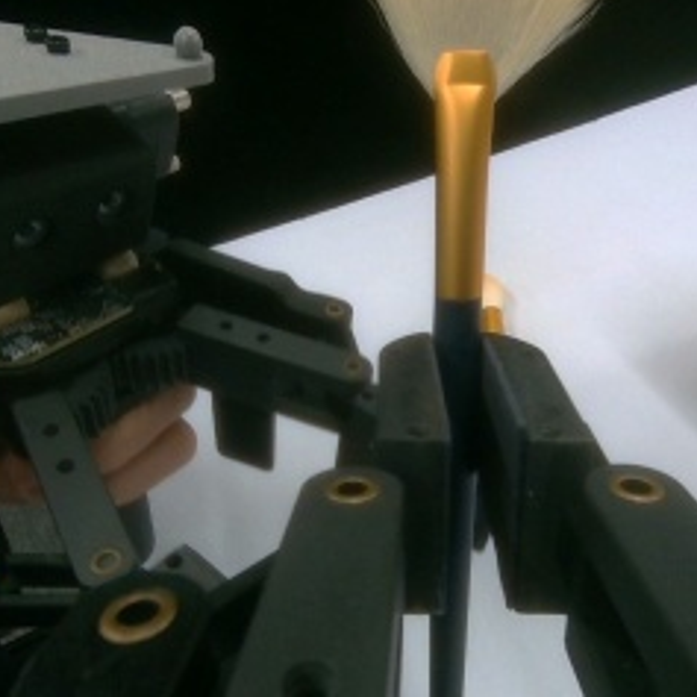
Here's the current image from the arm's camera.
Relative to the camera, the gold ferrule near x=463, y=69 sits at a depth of 8.2 centimeters.
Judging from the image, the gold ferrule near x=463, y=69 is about 3.2 centimeters long.
